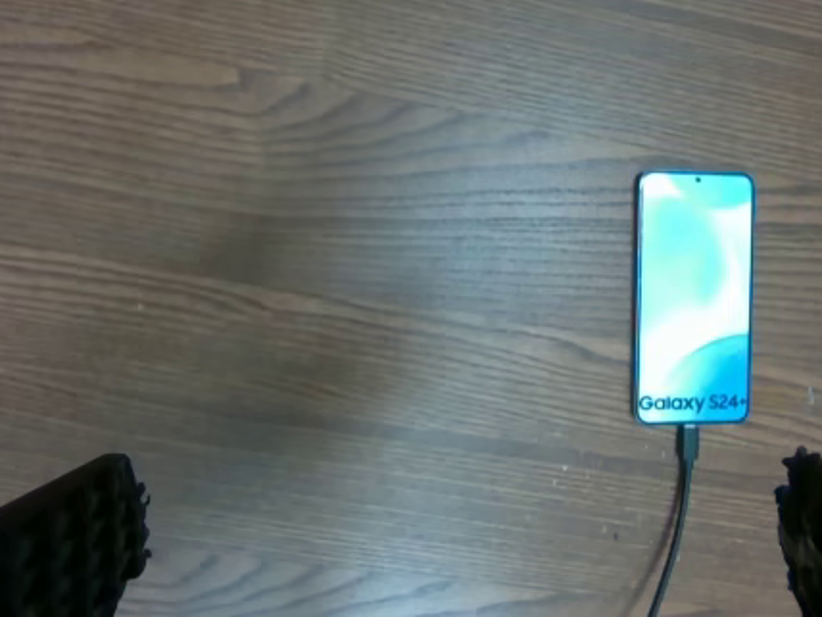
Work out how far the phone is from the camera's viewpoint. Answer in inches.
Roughly 15.2 inches
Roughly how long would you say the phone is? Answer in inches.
Roughly 6.1 inches
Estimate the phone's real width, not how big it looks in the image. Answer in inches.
Roughly 2.9 inches
